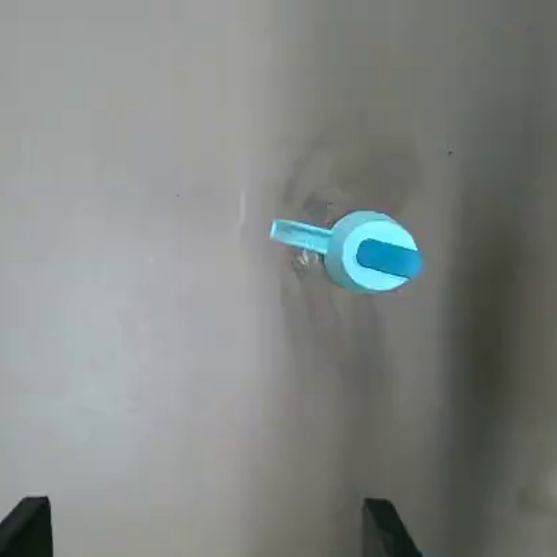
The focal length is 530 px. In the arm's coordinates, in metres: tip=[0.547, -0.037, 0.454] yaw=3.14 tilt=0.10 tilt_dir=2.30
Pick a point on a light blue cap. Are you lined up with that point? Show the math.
Light blue cap: pixel (368, 252)
Where the gripper would land: (212, 301)
Error right in the image ≈ 0.119 m
Error up in the image ≈ 0.062 m
Image right, in the arm's axes = (cos(yaw), sin(yaw)) = (cos(3.14), sin(3.14)) = (-1.000, 0.002)
Image up, in the arm's axes = (-sin(yaw), cos(yaw)) = (-0.002, -1.000)
Move = error right · image right + error up · image up = 0.119 · (-1.000, 0.002) + 0.062 · (-0.002, -1.000) = (-0.119, -0.062) m
Goal = tip + move = (0.547, -0.037) + (-0.119, -0.062) = (0.428, -0.099) m
Distance to move = √((-0.119)² + (-0.062)²) = 0.134 m
Lined up (within 0.02 m)? 0.134 ≥ 0.02, so no
